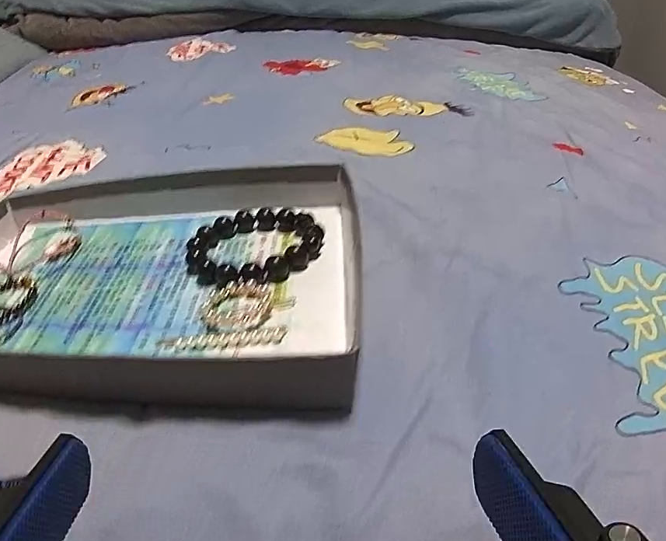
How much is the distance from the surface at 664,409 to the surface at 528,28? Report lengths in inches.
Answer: I'd say 43.2 inches.
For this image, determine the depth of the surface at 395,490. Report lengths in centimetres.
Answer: About 16.8 centimetres.
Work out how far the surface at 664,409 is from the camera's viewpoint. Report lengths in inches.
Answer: 8.0 inches.
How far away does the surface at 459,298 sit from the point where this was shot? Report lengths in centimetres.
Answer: Estimated at 26.8 centimetres.
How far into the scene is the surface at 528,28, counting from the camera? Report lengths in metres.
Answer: The camera is 1.010 metres from the surface at 528,28.
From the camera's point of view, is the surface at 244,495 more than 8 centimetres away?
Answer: Yes
